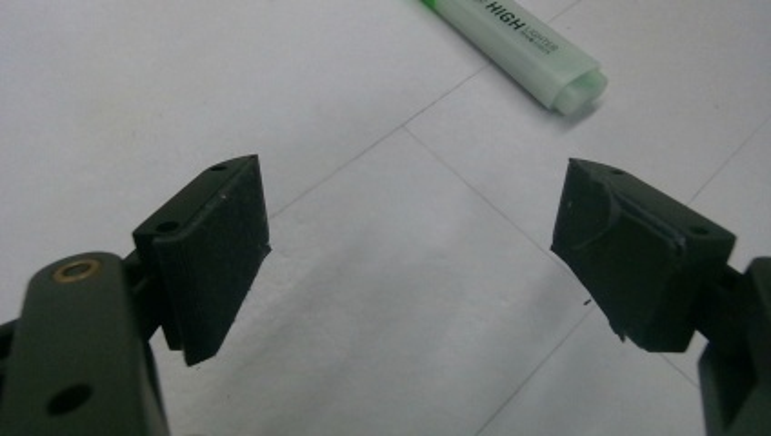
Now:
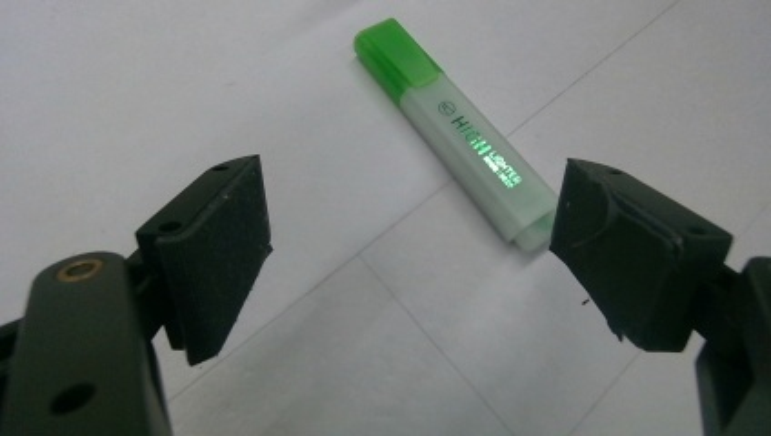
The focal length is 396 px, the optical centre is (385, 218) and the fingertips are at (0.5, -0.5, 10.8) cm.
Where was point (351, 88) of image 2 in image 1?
out of view
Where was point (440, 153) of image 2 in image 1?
[475, 38]
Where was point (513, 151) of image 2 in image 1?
[548, 28]
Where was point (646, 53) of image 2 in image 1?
out of view
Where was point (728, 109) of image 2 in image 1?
out of view
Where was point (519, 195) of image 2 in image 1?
[556, 59]
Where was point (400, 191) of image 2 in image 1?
[438, 75]
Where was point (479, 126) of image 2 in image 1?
[513, 9]
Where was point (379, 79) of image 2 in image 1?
out of view
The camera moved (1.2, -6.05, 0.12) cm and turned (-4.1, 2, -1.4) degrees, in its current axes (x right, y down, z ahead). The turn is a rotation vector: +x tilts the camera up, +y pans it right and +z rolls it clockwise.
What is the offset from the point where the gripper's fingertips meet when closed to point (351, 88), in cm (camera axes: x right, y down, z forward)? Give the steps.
Same point in image 1: out of view, so can't triangulate
Estimated depth ≈ 18.0 cm
Right of the camera = (x - centre x) · depth / focal length = (351 - 385) · 18.0 / 396 = -1.5 cm
Down from the camera = (y - centre y) · depth / focal length = (88 - 218) · 18.0 / 396 = -5.9 cm
Offset = (right, down, depth) - fingertips = (-1.5, -5.9, 18.0) - (0.5, -0.5, 10.8) = (-2.0, -5.4, 7.2) cm
Between the fingers? no
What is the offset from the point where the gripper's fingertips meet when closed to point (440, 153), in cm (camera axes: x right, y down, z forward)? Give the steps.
Same point in image 1: (475, 38)
Lens distortion: small
Without the rotation = (475, 38) rotated by (4.1, -2, 1.4) degrees = (468, 6)
Parallax in y = 6 - 153 = -147 px
Pixels from centre = 6 - 218 = -212 px
Depth = (focal length · move down - pixels from centre · move ahead) / parallax = (396 · (-6.05) - (-212) · 0.12) / (-147) = (-2395.8 - (-25.44)) / (-147) = -2370.36 / (-147) = 16.1 cm
Right of the camera = (x - centre x) · depth / focal length = (440 - 385) · 16.1 / 396 = 2.2 cm
Down from the camera = (y - centre y) · depth / focal length = (153 - 218) · 16.1 / 396 = -2.6 cm
Offset = (right, down, depth) - fingertips = (2.2, -2.6, 16.1) - (0.5, -0.5, 10.8) = (1.7, -2.1, 5.3) cm
Between the fingers? no
